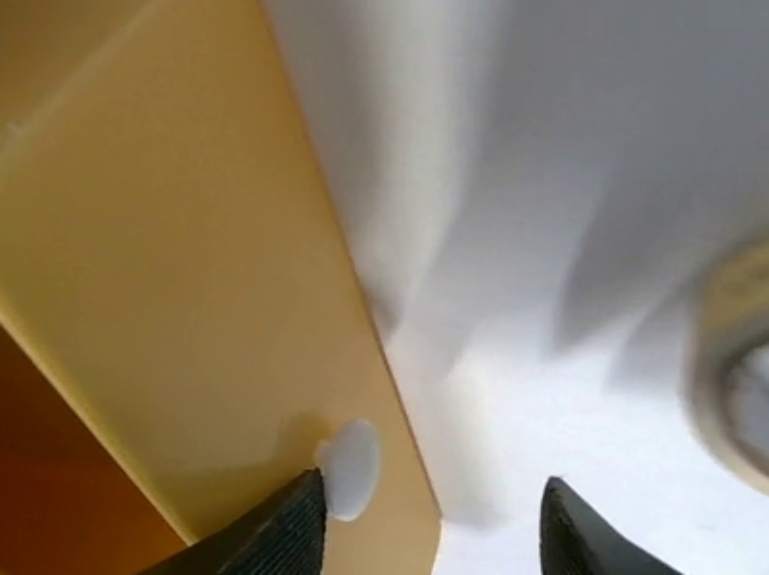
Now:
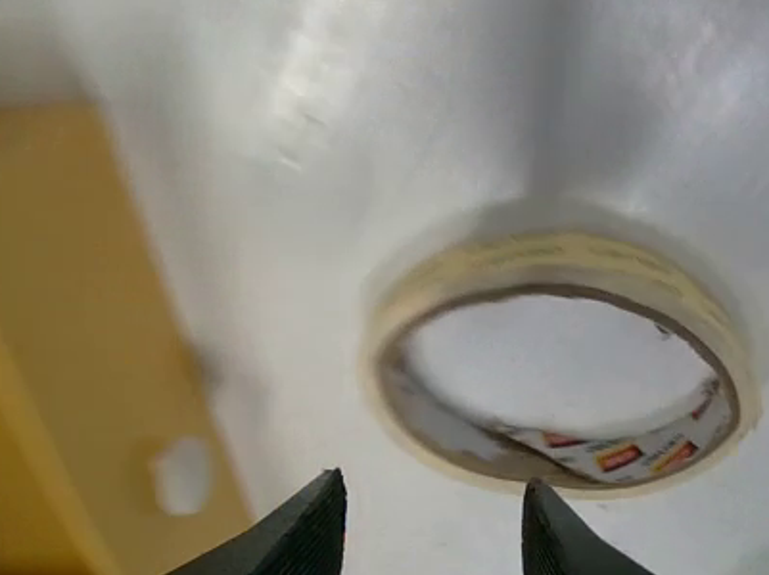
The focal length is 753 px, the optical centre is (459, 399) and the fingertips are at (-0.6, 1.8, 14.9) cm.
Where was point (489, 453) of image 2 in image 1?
out of view
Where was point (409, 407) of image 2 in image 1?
[737, 409]
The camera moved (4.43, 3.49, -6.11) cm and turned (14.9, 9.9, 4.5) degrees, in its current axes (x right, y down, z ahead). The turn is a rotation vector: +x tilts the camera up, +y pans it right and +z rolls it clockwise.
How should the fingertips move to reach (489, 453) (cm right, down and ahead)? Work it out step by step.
Same point in image 1: out of view, so can't triangulate
Depth: about 21.8 cm
Right of the camera = (x - centre x) * depth / focal length = (489 - 459) * 21.8 / 753 = 0.9 cm
Down from the camera = (y - centre y) * depth / focal length = (453 - 399) * 21.8 / 753 = 1.6 cm
Offset = (right, down, depth) - fingertips = (0.9, 1.6, 21.8) - (-0.6, 1.8, 14.9) = (1.5, -0.2, 6.9) cm
Between the fingers? no
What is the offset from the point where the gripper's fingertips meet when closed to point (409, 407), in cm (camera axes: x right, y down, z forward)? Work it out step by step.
Same point in image 1: (737, 409)
Lens distortion: small
Without the rotation = (737, 409) rotated by (-14.9, -9.9, -4.5) degrees = (611, 588)
Shift in x = 611 - 409 = 202 px
Pixels from centre = 611 - 459 = 152 px
Depth = (focal length * move right - pixels from centre * move ahead) / shift = (753 * 4.43 - 152 * (-6.11)) / 202 = (3335.79 - (-928.72)) / 202 = 4264.51 / 202 = 21.1 cm
Right of the camera = (x - centre x) * depth / focal length = (409 - 459) * 21.1 / 753 = -1.4 cm
Down from the camera = (y - centre y) * depth / focal length = (407 - 399) * 21.1 / 753 = 0.2 cm
Offset = (right, down, depth) - fingertips = (-1.4, 0.2, 21.1) - (-0.6, 1.8, 14.9) = (-0.8, -1.6, 6.2) cm
Between the fingers? no
